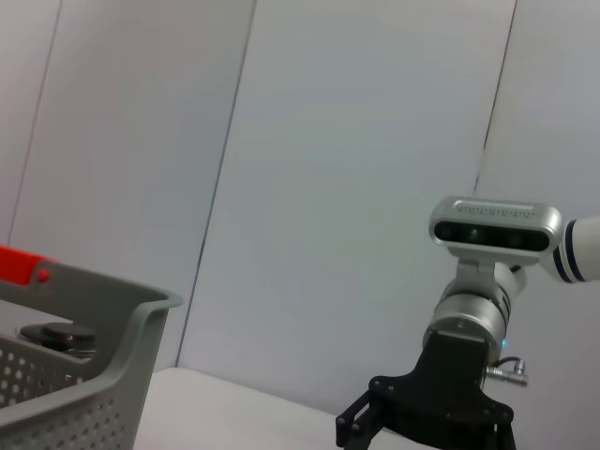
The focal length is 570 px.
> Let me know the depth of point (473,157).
83.5 centimetres or so.
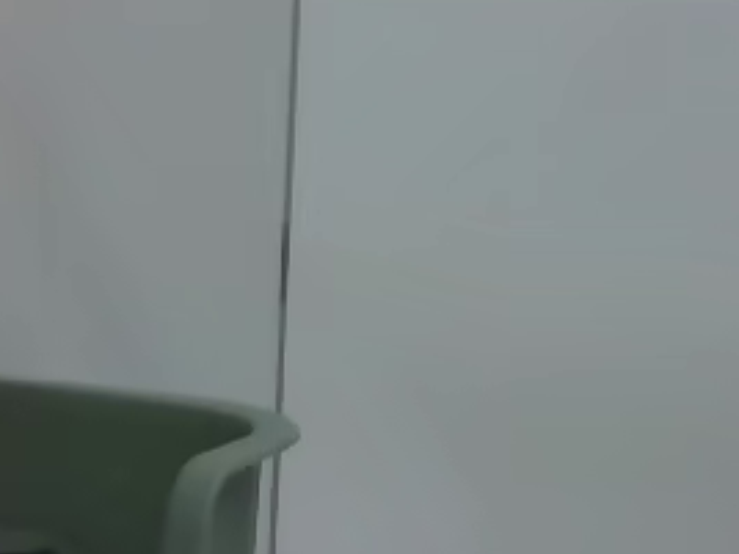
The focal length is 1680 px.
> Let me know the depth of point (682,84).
84.5 centimetres or so.
